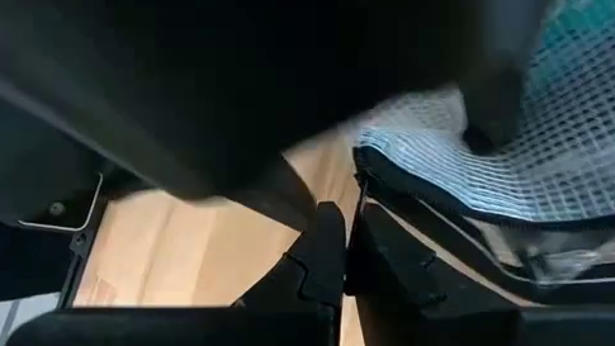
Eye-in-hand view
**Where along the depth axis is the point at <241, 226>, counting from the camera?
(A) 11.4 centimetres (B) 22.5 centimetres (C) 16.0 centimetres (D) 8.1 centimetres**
B

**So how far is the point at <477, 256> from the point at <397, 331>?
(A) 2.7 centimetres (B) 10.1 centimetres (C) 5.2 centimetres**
B

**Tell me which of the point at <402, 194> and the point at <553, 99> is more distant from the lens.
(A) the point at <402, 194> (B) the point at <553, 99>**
A

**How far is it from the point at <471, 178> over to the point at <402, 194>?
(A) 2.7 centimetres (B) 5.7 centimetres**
A

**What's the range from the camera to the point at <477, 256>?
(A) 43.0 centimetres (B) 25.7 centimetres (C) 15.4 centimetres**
C

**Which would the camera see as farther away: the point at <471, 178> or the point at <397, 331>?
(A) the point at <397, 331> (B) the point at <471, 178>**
B

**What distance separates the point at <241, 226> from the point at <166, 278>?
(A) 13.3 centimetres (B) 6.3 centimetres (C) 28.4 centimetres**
B

